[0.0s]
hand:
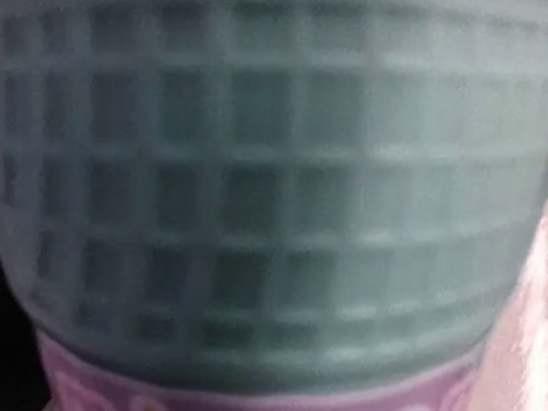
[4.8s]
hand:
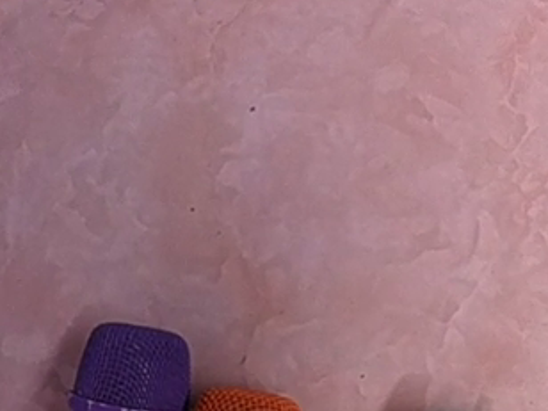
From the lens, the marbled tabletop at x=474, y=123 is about 27 centimeters away.
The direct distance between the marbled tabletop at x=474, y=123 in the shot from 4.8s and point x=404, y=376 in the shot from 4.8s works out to 11 centimeters.
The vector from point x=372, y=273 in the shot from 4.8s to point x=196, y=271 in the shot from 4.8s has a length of 7 centimeters.
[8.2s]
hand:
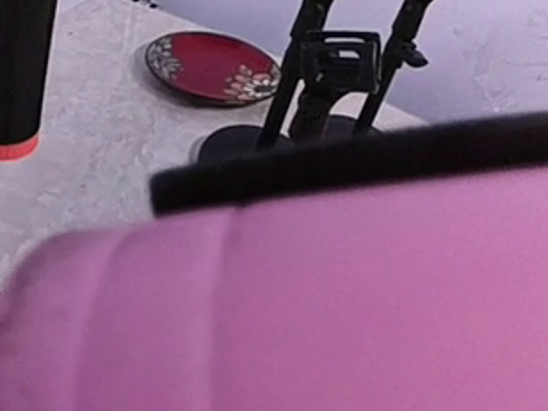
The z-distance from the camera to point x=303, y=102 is 41 centimeters.
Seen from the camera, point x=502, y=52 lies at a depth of 77 centimeters.
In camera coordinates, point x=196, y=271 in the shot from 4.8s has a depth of 27 centimeters.
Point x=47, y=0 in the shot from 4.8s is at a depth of 33 centimeters.
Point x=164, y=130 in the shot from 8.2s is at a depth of 62 centimeters.
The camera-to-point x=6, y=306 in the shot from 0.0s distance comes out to 26 centimeters.
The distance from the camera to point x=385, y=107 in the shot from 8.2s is 78 centimeters.
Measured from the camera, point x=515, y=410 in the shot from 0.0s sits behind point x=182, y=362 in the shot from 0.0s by 19 centimeters.
